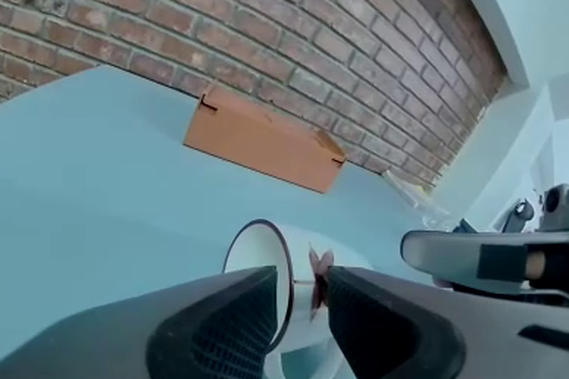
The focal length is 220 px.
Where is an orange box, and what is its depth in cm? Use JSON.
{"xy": [233, 130], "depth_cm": 28.7}
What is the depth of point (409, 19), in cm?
52.4
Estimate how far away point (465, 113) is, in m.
0.770
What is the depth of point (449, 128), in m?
0.778
